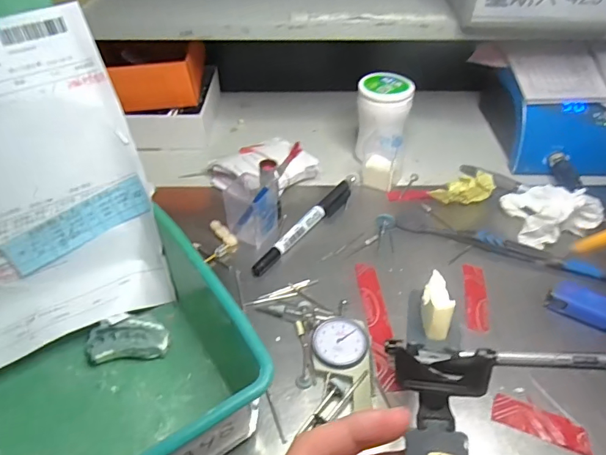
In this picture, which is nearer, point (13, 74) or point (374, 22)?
point (13, 74)

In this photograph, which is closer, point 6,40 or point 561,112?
point 6,40

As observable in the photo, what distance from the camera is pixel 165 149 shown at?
20.33 inches

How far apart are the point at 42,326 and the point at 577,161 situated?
0.501 meters

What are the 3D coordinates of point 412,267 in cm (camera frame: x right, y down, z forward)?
(8.9, 3.3, 37.2)

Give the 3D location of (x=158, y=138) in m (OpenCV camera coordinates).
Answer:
(-0.161, -0.099, 0.507)

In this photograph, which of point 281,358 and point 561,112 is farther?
point 561,112

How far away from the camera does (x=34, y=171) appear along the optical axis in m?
0.293

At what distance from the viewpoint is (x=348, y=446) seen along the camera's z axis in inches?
7.49

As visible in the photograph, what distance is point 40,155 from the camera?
11.51 inches

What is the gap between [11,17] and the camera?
0.270 m

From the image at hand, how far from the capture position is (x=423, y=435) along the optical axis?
19.1 cm

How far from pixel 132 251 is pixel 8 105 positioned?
0.121 m

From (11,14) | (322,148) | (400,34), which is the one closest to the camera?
(11,14)

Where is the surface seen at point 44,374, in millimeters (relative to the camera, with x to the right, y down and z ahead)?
(-168, 96, 296)

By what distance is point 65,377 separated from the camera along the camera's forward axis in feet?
0.962

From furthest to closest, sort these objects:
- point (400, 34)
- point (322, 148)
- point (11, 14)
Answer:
point (322, 148), point (400, 34), point (11, 14)

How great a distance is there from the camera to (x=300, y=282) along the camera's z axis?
356mm

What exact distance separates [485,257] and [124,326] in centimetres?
28.7

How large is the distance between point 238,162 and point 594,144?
36.1 centimetres

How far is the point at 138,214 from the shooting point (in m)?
0.330

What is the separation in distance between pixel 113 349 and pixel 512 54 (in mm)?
475

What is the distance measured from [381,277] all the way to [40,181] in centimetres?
25.4
